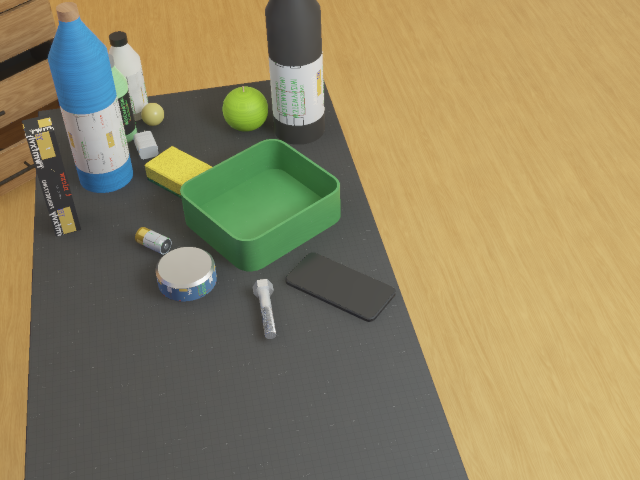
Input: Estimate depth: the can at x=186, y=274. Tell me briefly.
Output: That's 135 cm.
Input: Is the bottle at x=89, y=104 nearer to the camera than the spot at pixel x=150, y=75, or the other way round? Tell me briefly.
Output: That would be the bottle at x=89, y=104.
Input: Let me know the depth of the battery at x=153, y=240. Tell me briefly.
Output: I'd estimate 142 cm.
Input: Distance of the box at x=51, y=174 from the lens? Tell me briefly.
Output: It's about 139 cm away.
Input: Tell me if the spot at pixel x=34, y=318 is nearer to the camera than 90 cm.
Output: No.
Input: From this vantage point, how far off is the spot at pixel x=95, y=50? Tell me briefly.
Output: Roughly 139 cm from the viewpoint.
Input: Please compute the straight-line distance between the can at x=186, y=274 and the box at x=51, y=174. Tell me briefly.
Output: Looks like 25 cm.
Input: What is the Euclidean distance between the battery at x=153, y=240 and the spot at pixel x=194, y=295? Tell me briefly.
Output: It comes to 13 cm.
